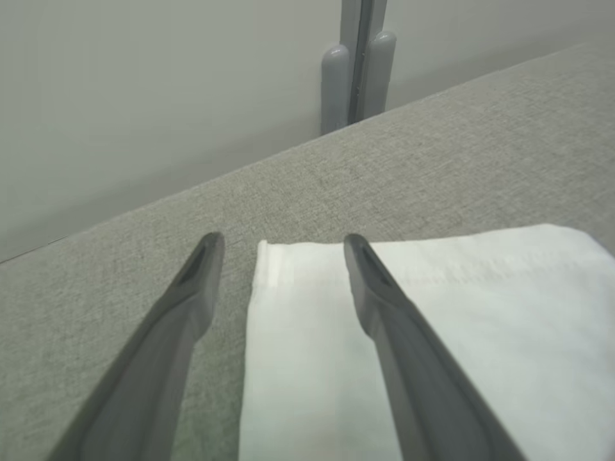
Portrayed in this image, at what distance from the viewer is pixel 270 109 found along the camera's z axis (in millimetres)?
426

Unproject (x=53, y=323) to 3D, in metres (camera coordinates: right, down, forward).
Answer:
(-0.101, 0.037, 0.119)

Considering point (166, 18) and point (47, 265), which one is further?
point (166, 18)

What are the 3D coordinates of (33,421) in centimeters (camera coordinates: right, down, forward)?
(-9.2, 6.5, 9.9)

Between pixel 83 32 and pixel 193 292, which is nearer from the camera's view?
pixel 193 292

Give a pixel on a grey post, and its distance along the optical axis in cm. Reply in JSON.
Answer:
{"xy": [358, 71], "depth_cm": 42.6}

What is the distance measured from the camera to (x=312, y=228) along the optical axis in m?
0.133

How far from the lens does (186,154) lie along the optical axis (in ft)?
1.431

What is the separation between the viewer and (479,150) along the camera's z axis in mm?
149

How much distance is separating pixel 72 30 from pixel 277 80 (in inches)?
8.64

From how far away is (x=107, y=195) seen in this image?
44.5 centimetres

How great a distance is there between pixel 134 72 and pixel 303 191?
0.296m

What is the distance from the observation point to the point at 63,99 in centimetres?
31.5

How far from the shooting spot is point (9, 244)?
44.4 cm

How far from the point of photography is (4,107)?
0.298m

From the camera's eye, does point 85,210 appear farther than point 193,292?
Yes

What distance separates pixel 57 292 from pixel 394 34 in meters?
0.454

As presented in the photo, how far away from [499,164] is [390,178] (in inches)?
1.93
